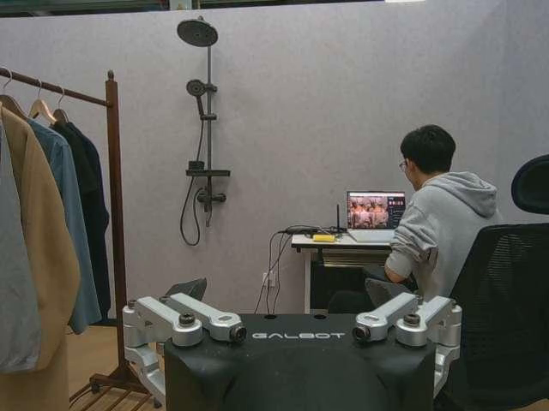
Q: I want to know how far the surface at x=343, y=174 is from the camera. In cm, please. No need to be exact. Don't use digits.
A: two hundred sixteen centimetres
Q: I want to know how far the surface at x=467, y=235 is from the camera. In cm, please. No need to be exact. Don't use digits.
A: one hundred nine centimetres
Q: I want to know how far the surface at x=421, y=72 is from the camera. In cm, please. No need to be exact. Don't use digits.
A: two hundred seven centimetres
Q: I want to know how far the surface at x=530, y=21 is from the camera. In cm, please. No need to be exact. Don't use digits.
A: one hundred seventy-eight centimetres
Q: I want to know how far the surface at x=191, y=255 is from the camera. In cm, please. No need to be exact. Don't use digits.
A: two hundred thirty-one centimetres
